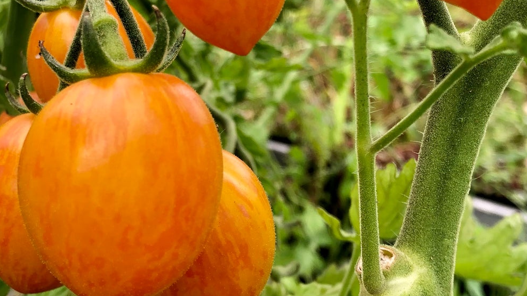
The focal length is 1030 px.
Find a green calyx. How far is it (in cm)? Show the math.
Pixel: (113, 51)
Edges: (44, 59), (183, 39)
Apparent size = √((183 − 44)² + (59 − 39)²) = 140 px
True size ≈ 3.6 cm
Distance = focal length × true size / apparent size = 1030 × 3.6 / 140 = 26.5 cm
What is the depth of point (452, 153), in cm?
29.3
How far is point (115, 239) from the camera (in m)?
0.24
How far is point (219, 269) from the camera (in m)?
0.28
